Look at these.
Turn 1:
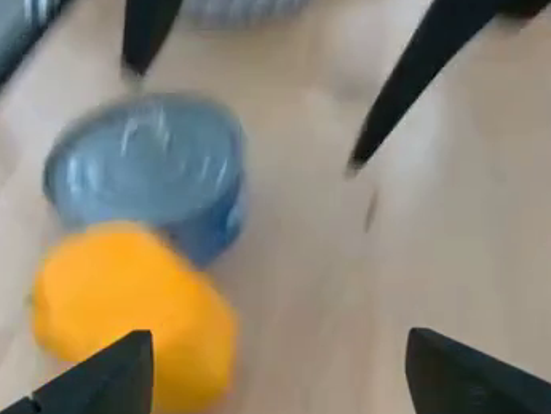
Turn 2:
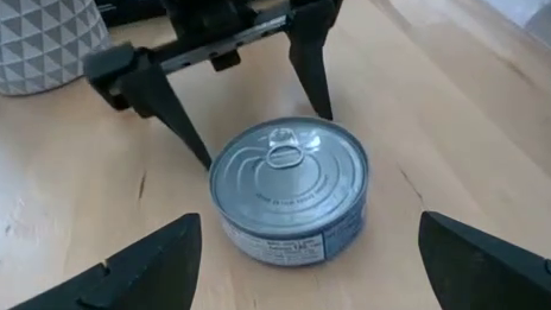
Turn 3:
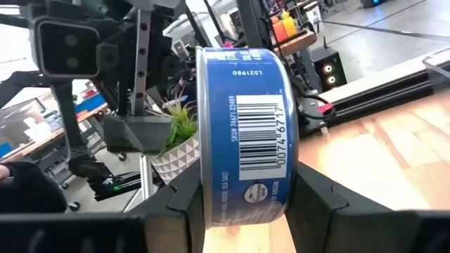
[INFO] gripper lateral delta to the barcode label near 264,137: 0.3 cm right
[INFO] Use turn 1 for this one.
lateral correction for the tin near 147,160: Left
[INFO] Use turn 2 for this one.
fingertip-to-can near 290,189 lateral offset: 0.5 cm left
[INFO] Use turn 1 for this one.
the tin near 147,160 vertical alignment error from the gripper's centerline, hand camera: 1.8 cm up
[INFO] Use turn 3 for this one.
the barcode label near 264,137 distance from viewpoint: 7.7 cm
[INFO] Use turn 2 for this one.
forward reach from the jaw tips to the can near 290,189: 7.5 cm
